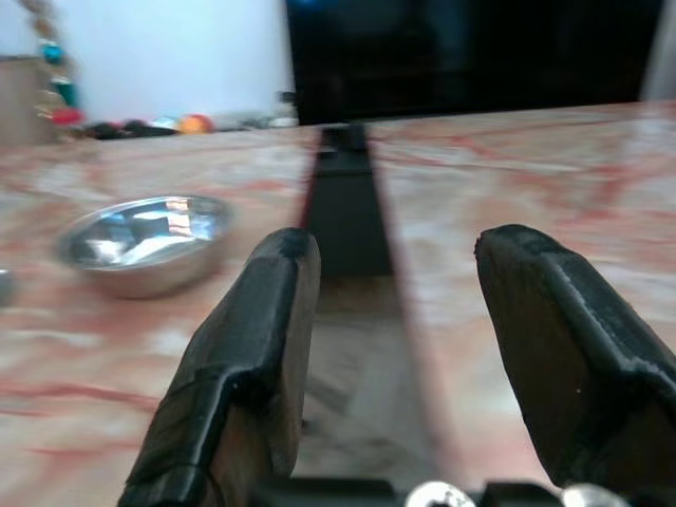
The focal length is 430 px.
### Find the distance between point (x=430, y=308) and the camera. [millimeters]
The camera is 306 mm from point (x=430, y=308).

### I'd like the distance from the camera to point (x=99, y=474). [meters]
0.201 m or so.

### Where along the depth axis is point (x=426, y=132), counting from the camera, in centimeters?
Approximately 83.0 cm.

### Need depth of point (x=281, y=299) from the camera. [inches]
Maybe 2.5 in.

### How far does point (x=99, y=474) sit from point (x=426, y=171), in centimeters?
Roughly 51.5 cm in a straight line.

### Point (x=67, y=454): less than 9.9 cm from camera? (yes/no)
no

